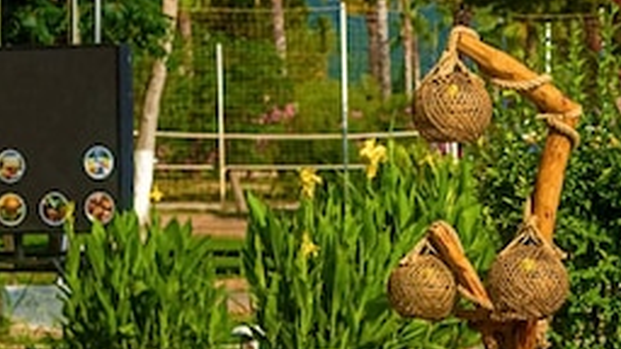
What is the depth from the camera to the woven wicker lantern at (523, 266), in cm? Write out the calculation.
Opposite edges: (558, 249), (498, 311)
Real size across the line of sight ≈ 25.9 cm
Size in the image = √((558 − 498)² + (311 − 249)²) = 86 px
Focal length ≈ 2660 px
Depth = focal length × real size / size in the image = 2660 × 25.9 / 86 = 801.1 cm
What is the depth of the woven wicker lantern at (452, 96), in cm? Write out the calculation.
Opposite edges: (452, 38), (452, 143)
Real size across the line of sight ≈ 31.9 cm
Size in the image = 143 − 38 = 105 px
Depth = focal length × real size / size in the image = 2660 × 31.9 / 105 = 808.1 cm
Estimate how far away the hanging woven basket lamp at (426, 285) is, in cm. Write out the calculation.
Opposite edges: (426, 238), (426, 321)
Real size across the line of sight ≈ 25.3 cm
Size in the image = 321 − 238 = 83 px
Depth = focal length × real size / size in the image = 2660 × 25.3 / 83 = 810.8 cm
